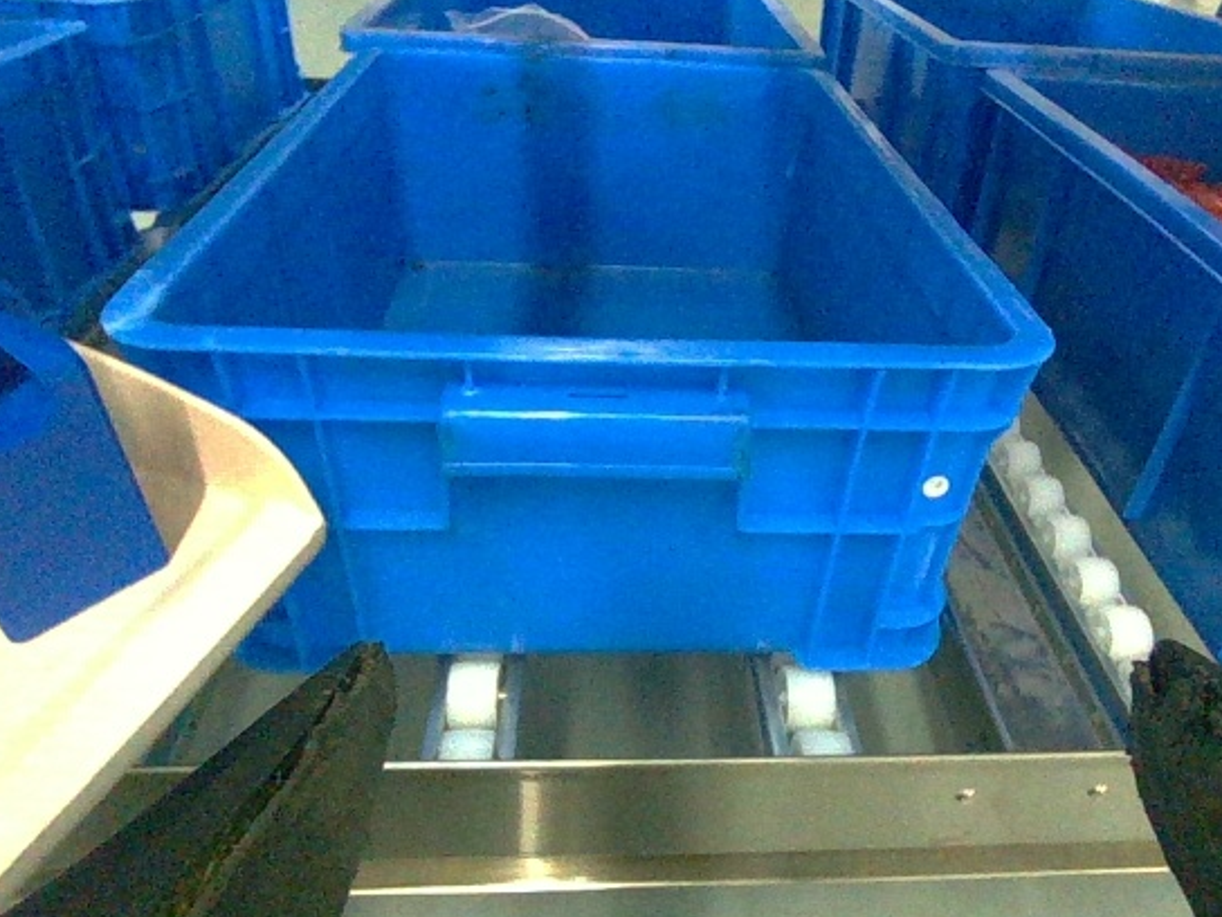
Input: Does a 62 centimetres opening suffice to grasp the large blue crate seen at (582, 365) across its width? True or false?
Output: True
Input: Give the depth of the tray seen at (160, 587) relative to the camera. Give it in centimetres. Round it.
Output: About 27 centimetres
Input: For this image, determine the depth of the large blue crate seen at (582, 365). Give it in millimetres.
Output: About 286 millimetres
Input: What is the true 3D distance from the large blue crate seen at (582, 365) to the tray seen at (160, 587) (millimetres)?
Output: About 146 millimetres
